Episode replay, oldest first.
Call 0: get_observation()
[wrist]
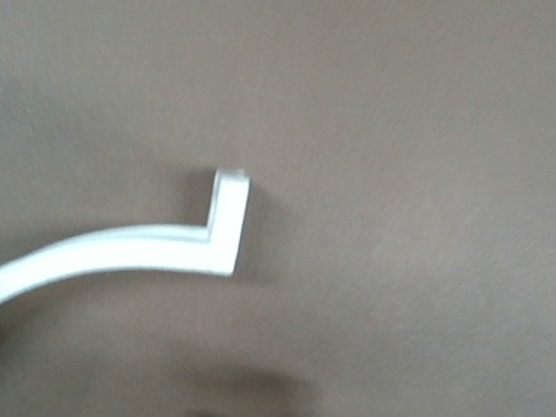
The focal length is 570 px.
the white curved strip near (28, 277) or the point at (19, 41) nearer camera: white curved strip near (28, 277)
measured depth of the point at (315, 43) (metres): 0.173
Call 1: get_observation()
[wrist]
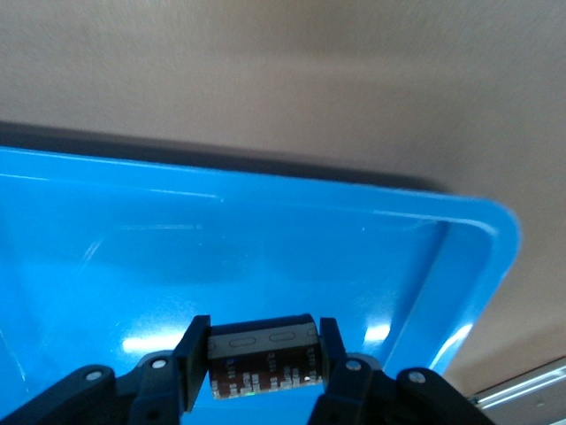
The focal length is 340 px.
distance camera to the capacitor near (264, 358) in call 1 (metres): 0.140
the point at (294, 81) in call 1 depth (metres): 0.162
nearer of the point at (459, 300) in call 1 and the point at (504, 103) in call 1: point at (504, 103) in call 1
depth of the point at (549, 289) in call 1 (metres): 0.246
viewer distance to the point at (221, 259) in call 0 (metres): 0.146
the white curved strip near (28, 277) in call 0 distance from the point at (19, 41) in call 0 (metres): 0.067
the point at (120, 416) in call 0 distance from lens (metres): 0.163
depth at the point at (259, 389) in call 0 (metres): 0.169
